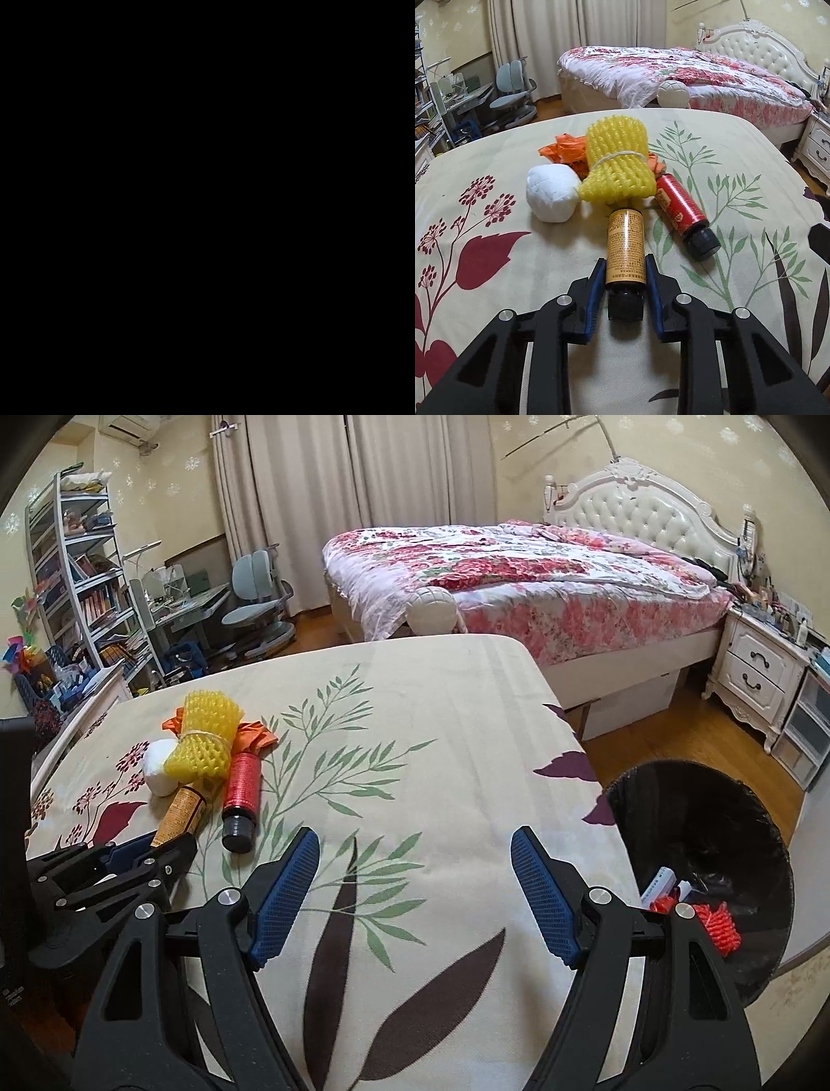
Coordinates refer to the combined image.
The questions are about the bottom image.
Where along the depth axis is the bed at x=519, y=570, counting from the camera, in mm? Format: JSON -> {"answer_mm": 642}
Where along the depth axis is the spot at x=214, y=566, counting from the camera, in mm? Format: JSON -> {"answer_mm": 2023}
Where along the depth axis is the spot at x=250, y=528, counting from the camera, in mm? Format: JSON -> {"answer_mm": 1898}
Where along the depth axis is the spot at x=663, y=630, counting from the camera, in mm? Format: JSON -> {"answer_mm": 807}
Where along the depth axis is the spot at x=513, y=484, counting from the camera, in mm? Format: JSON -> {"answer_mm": 2291}
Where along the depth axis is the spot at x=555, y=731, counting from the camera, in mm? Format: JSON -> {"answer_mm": 222}
